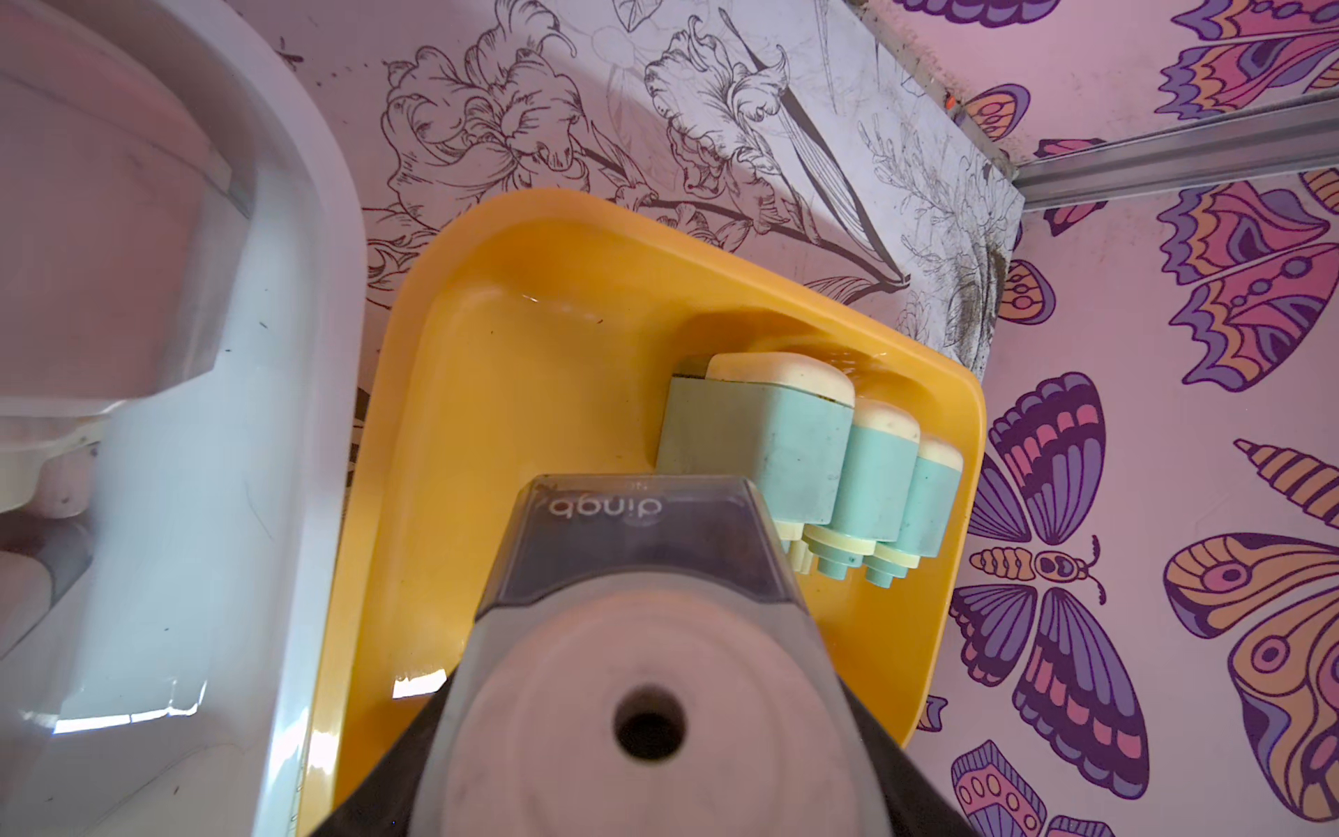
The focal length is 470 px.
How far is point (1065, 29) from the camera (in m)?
0.304
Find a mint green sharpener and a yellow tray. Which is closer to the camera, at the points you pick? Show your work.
Mint green sharpener: pixel (936, 475), depth ≈ 24.3 cm
Yellow tray: pixel (555, 303), depth ≈ 20.0 cm
Comparison: 20.0 < 24.3
Answer: yellow tray
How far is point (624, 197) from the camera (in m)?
0.213
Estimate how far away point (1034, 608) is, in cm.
43.0
